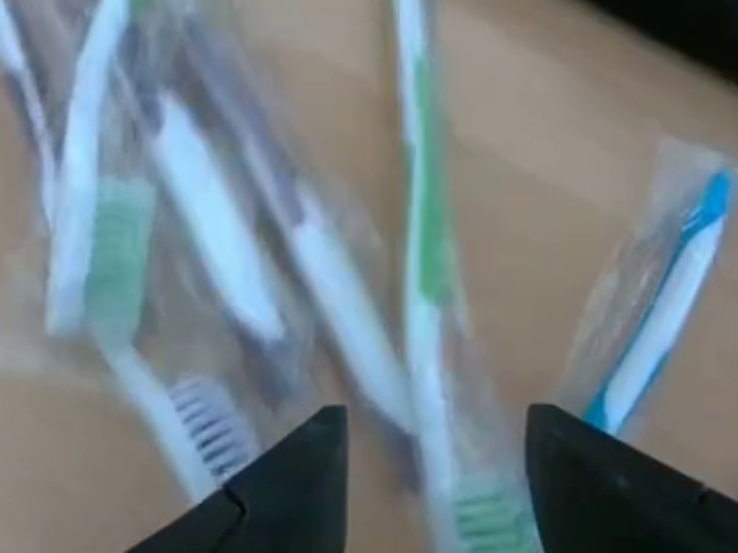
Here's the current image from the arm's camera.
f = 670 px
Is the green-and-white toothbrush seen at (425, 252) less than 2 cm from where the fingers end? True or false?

False.

